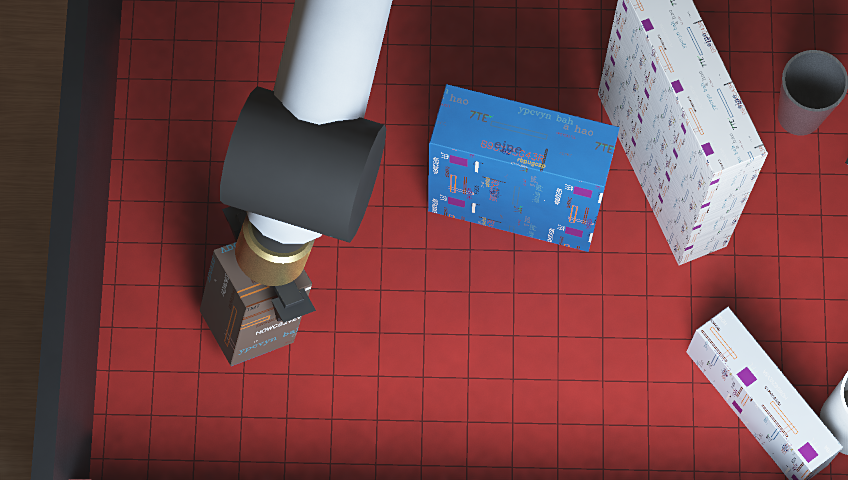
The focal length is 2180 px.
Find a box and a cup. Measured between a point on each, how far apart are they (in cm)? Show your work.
Box: at (762, 397), depth ~ 210.3 cm
Cup: at (810, 91), depth ~ 227.5 cm
Gap in the image plane ~ 31.7 cm
Depth gap = 227.5 - 210.3 = 17.2 cm
Distance = sqrt(gap in the image plane**2 + depth gap**2) = sqrt(31.7**2 + 17.2**2) = 36.1 cm
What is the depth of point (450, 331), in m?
2.211
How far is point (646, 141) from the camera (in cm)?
216.4
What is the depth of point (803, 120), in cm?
222.1
